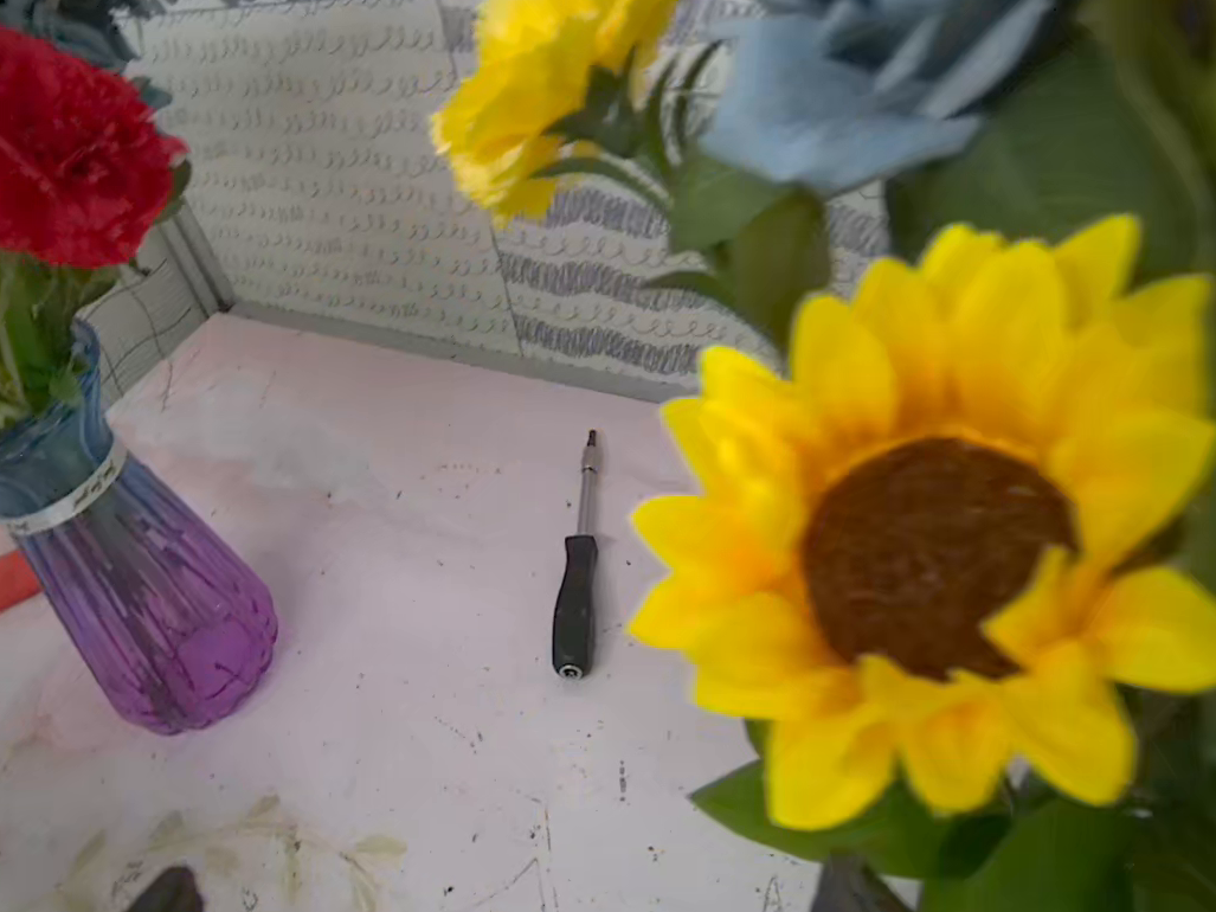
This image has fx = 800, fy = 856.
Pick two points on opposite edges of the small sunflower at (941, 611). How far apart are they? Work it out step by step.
Physical size ~ 6.1 cm
Edges: (911, 268), (959, 811)
Size in pixels = sqrt((959 - 911)**2 + (811 - 268)**2) = 545 px
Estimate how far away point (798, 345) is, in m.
0.108
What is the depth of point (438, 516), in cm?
55.4
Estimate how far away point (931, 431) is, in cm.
10.8
